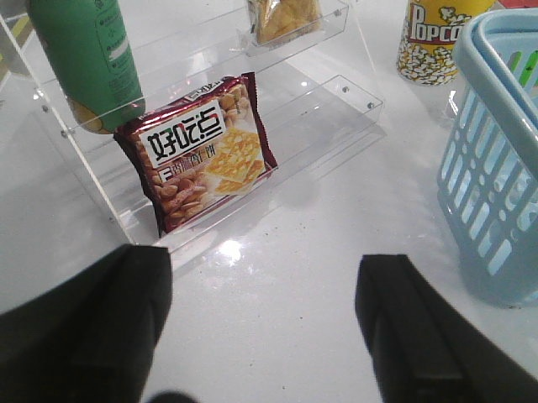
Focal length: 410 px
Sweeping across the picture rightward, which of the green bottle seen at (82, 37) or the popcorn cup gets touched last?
The popcorn cup
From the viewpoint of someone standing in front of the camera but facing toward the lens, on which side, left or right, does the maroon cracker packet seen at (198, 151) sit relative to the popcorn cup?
Right
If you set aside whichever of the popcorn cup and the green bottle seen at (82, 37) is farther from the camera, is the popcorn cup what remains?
No
